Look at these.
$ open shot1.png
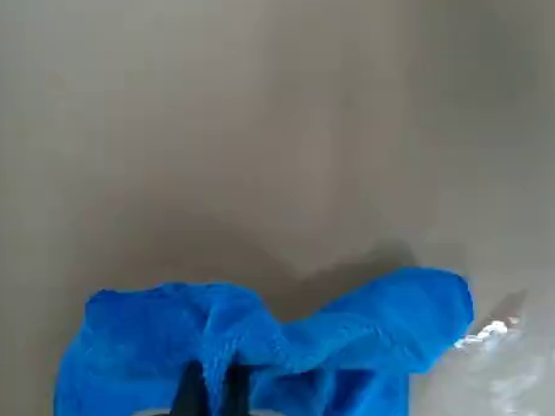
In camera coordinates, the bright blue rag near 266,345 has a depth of 13.6 cm.
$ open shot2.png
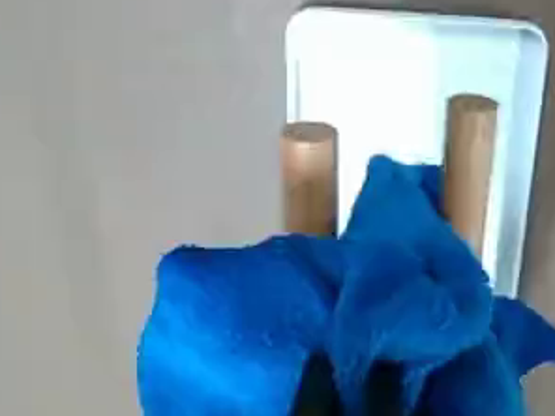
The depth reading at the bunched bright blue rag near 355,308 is 14.6 cm.
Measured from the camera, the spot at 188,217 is 36.0 cm away.
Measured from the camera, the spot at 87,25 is 32.6 cm away.
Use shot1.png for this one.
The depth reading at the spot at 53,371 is 21.8 cm.
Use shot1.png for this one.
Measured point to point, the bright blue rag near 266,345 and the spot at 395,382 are 8.4 cm apart.
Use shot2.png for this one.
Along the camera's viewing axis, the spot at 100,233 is 37.8 cm out.
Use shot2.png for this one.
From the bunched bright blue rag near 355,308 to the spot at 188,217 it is 22.3 cm.
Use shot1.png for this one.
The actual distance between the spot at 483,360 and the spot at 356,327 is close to 14.2 cm.
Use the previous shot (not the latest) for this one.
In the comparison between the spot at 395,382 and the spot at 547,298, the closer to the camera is the spot at 395,382.
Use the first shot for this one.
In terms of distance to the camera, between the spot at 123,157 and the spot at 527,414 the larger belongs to the spot at 527,414.
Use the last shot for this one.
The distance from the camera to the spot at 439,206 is 21.1 cm.
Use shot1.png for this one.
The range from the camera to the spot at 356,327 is 16.5 cm.
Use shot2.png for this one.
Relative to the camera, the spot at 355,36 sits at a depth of 29.2 cm.
